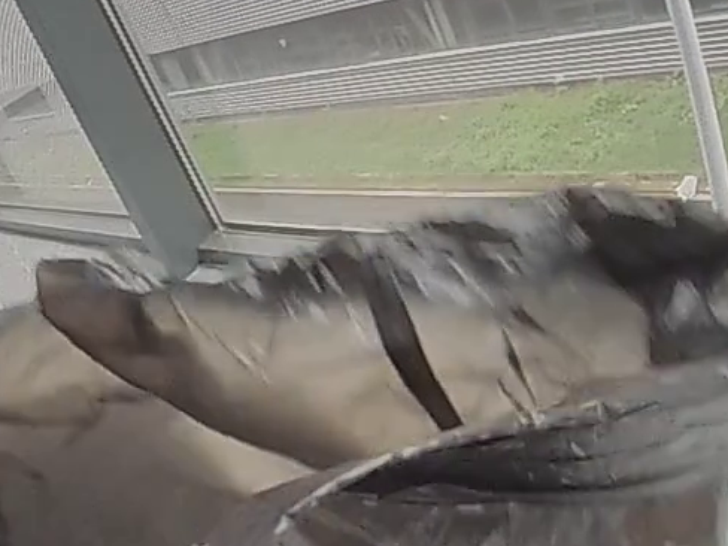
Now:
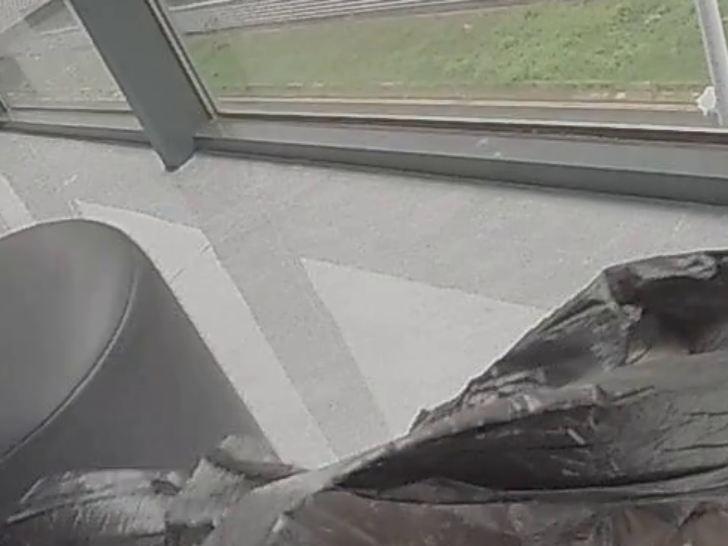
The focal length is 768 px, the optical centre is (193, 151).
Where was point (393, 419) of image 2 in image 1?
out of view
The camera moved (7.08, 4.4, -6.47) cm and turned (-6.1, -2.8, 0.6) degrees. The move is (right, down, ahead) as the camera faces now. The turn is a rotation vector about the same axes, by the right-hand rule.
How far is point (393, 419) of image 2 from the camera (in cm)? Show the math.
In image 1: out of view, so can't triangulate
Depth by eye: about 84.3 cm
